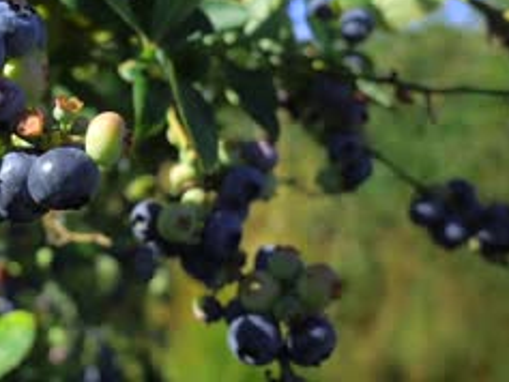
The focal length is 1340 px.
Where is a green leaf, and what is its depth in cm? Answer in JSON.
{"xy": [194, 114], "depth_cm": 37.9}
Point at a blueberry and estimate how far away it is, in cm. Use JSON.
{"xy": [63, 179], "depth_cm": 29.0}
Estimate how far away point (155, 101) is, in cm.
40.2
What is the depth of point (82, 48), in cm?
47.9
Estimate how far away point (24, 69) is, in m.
0.319
